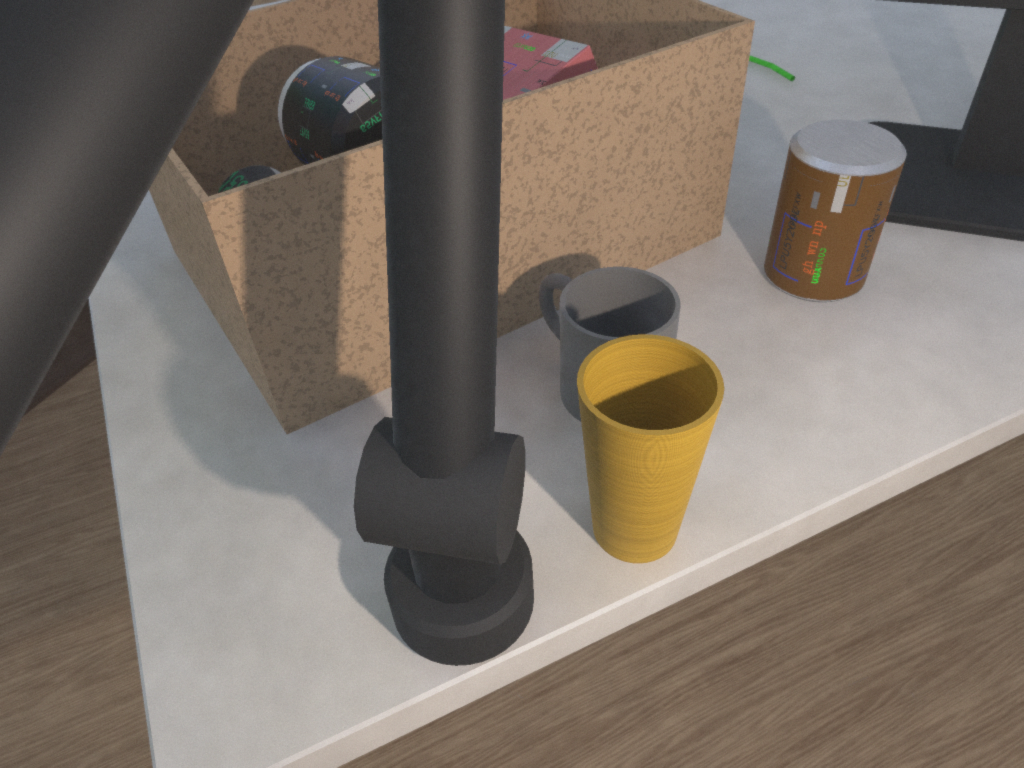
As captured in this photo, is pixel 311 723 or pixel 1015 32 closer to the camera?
pixel 311 723

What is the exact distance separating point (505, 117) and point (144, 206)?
428mm

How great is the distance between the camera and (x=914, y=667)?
105.1 centimetres

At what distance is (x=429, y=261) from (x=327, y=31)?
43.8cm

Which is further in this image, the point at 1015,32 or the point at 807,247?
the point at 1015,32

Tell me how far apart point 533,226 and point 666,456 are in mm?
227

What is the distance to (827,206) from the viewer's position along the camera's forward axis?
52.1cm

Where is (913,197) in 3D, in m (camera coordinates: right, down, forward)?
(0.336, -0.156, 0.655)

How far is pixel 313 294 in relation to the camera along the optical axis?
1.496 feet

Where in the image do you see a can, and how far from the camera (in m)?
[832, 208], 0.521 m

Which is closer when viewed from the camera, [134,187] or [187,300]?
[134,187]

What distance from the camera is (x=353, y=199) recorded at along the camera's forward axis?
435 mm

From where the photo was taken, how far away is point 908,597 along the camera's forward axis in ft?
3.691

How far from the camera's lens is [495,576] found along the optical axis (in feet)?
1.238

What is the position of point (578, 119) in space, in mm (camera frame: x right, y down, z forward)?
(42, -166, 492)

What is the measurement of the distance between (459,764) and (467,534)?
79.1 centimetres

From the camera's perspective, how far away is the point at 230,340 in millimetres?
567

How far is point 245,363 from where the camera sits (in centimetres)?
54.3
